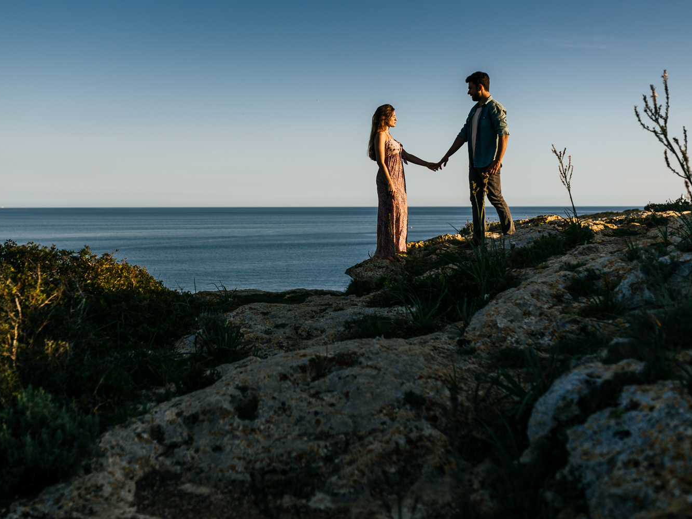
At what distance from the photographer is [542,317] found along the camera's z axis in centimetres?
499

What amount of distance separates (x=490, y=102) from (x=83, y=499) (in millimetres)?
8655

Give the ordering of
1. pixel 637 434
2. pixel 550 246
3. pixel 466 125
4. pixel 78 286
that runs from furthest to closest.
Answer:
1. pixel 466 125
2. pixel 550 246
3. pixel 78 286
4. pixel 637 434

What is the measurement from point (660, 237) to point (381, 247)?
5.69m

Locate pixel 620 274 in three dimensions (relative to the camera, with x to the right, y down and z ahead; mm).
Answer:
(3330, 182, 5247)

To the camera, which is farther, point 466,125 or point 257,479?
point 466,125

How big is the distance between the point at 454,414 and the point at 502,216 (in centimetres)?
666

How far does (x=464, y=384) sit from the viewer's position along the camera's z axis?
12.8 ft

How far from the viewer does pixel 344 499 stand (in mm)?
2828

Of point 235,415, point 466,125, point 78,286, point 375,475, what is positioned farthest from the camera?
point 466,125

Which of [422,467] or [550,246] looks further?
[550,246]

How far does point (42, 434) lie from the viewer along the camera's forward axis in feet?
10.2

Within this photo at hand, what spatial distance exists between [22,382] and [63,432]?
3.66ft

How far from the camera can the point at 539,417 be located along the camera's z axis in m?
2.95

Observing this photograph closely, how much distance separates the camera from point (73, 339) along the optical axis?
190 inches

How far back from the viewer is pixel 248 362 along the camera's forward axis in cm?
463

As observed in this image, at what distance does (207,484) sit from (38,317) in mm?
3009

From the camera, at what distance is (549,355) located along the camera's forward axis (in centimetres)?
425

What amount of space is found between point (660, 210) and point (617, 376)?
1101cm

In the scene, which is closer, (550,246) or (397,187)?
(550,246)

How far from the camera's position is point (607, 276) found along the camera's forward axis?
211 inches

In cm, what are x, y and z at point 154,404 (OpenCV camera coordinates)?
(-179, 135, 405)

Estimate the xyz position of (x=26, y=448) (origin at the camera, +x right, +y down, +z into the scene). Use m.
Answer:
(-2.21, 1.31, 3.01)
